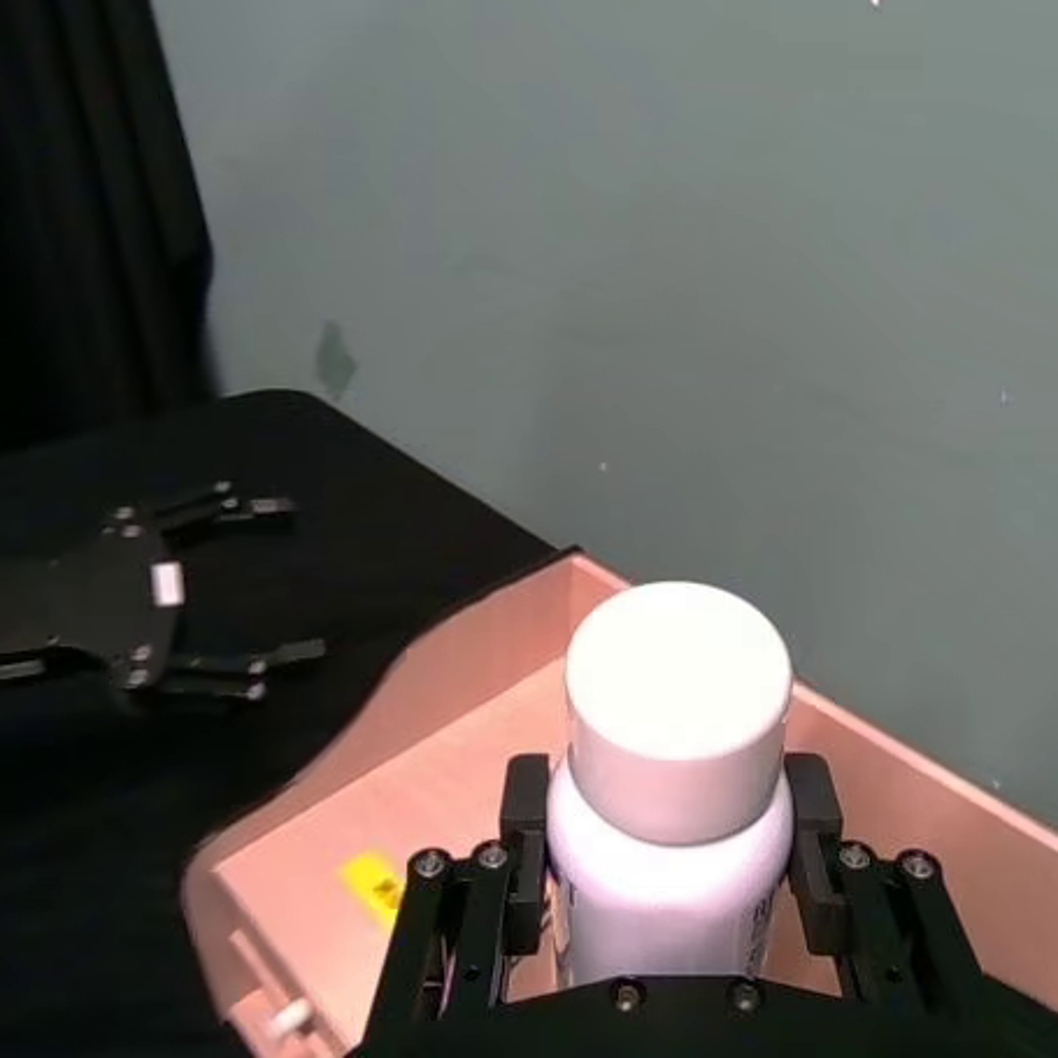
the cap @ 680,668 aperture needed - 30 mm.
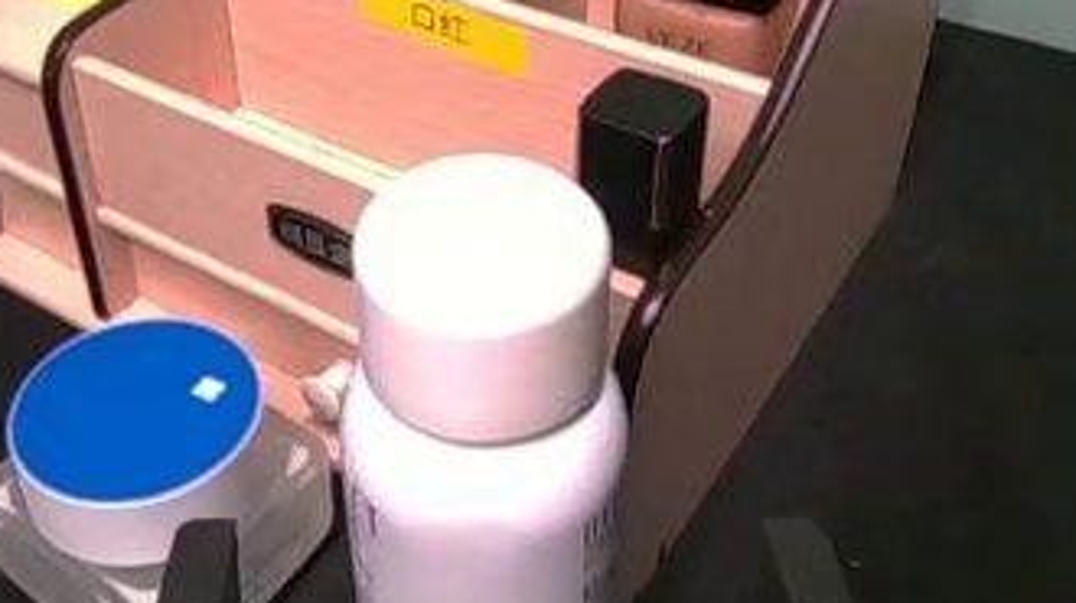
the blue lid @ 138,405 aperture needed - 53 mm.
